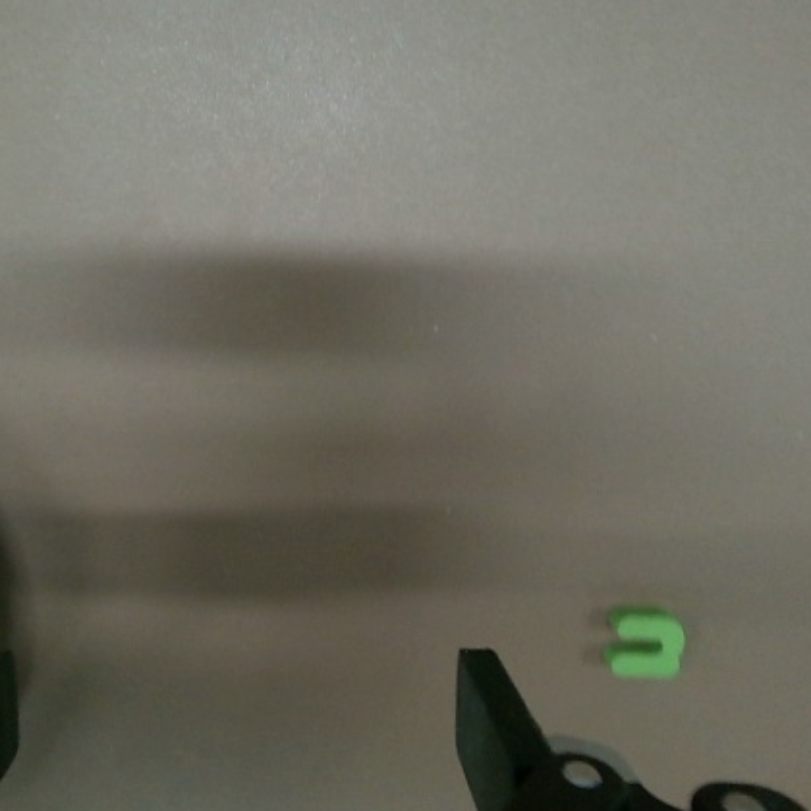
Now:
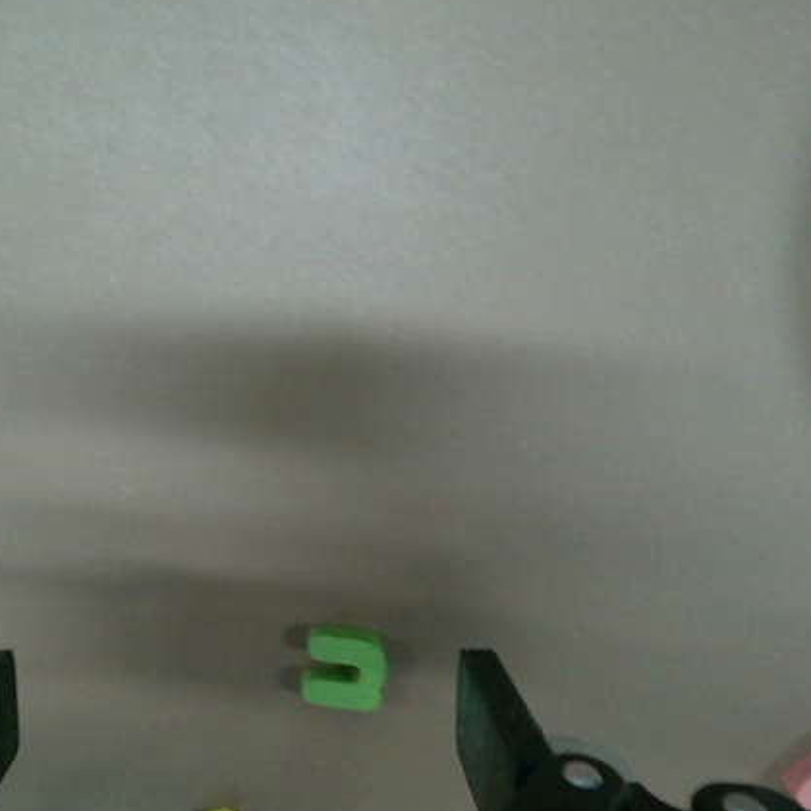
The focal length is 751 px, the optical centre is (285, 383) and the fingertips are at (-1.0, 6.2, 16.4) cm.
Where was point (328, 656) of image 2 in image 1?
[634, 634]
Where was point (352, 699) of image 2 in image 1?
[655, 669]
